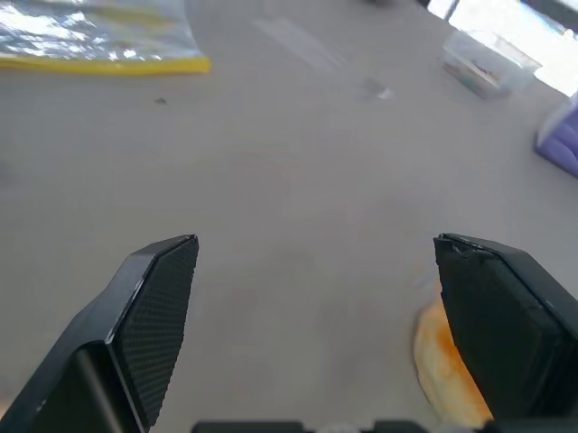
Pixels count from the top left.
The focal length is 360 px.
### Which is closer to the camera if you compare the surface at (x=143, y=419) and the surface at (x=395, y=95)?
The surface at (x=143, y=419) is in front.

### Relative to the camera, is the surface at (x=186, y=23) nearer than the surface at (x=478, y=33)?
yep

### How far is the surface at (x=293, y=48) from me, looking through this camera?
40.1 centimeters or so.

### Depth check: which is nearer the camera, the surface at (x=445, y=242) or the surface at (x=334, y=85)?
Should be the surface at (x=445, y=242).

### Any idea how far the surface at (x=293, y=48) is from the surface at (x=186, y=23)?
11.8 centimeters

